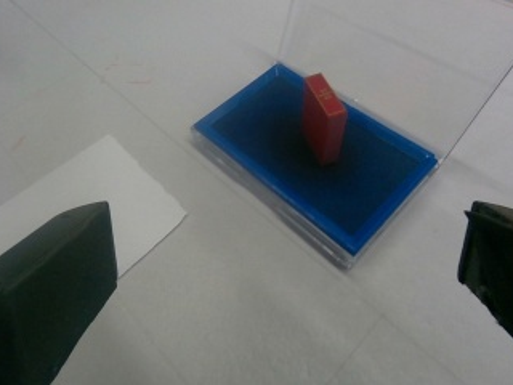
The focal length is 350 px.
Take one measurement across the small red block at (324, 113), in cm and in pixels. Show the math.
Real span ≈ 5.0 cm
Edges: (324, 76), (324, 164)
Span in pixels = 164 - 76 = 88 px
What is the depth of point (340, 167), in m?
0.209
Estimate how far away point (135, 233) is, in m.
0.213
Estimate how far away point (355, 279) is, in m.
0.189
